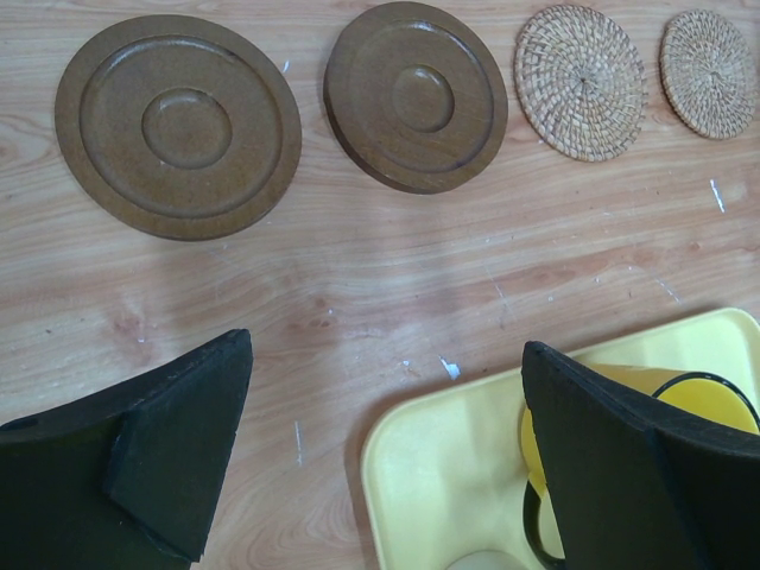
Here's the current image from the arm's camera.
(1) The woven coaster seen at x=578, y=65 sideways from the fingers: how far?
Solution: Right 12.3 centimeters
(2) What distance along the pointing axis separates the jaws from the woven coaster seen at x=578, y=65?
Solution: 23.0 centimeters
